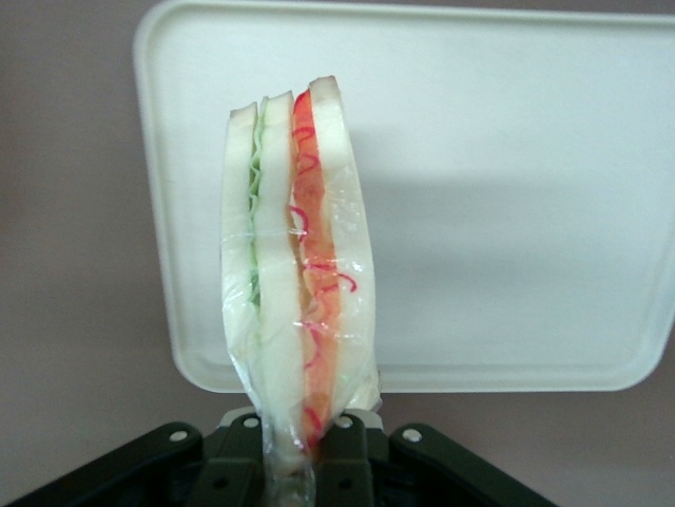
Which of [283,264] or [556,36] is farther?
[556,36]

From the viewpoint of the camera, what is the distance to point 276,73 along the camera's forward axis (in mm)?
248

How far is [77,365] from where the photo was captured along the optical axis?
1.044ft

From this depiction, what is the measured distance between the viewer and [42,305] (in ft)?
0.982

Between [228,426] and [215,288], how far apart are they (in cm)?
18.9

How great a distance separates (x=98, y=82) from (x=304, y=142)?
17.6cm

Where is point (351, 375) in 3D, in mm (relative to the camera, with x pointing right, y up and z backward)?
(4, -38, -133)

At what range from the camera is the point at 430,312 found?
1.011ft

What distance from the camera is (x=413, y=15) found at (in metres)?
0.239

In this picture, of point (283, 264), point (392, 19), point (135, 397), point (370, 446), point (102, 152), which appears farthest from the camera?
point (135, 397)

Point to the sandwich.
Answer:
(290,265)

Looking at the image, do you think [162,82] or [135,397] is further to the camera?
[135,397]

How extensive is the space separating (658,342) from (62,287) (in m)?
0.459

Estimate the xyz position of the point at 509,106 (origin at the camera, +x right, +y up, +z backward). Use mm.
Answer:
(108, 97, -259)

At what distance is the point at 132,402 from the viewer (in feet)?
1.088

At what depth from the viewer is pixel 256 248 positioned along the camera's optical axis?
5.66 inches

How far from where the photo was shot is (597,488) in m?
0.380

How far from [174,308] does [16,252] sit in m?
0.113
